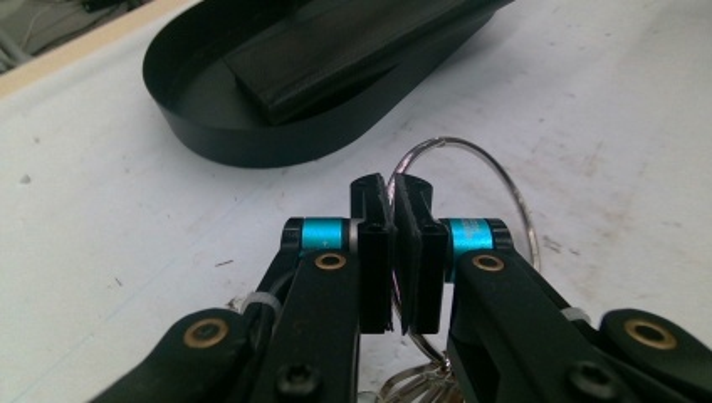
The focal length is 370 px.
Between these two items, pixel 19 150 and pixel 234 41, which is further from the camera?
pixel 234 41

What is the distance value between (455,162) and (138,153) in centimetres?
18.4

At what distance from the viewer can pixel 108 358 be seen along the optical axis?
0.488 ft

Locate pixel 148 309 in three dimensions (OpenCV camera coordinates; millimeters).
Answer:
(-92, 48, 160)

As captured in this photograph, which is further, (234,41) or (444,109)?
(234,41)

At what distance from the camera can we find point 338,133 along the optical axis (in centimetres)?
19.7

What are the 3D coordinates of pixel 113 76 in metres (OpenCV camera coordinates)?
(-0.176, -0.091, 0.262)

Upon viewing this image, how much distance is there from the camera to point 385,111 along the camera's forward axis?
0.217m

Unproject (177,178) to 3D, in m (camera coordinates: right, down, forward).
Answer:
(-0.100, -0.013, 0.202)

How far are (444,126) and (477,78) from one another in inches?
2.07

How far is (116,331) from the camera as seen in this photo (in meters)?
0.155

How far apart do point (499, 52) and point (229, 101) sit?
187 mm

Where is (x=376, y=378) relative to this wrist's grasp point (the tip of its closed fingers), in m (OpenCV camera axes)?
(-0.002, 0.060, 0.025)

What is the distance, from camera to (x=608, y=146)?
0.198 m

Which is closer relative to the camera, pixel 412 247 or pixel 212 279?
pixel 412 247

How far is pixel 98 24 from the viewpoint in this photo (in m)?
1.565

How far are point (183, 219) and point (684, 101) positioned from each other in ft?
0.961

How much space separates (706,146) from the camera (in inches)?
7.67

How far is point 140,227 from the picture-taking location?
0.608 feet

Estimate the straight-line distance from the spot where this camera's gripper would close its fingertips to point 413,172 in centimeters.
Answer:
8.8

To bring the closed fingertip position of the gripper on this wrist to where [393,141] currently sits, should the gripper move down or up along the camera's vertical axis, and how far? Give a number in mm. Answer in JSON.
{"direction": "up", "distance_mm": 42}

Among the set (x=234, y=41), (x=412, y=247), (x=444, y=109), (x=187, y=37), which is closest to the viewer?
(x=412, y=247)

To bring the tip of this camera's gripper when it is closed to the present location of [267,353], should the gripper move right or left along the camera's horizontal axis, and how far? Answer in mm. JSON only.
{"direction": "left", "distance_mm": 22}

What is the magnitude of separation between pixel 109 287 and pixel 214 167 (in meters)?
0.078

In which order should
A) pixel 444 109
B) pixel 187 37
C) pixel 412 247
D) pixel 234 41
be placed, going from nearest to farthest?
1. pixel 412 247
2. pixel 444 109
3. pixel 187 37
4. pixel 234 41

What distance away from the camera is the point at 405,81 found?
217mm

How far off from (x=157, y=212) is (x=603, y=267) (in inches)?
8.53
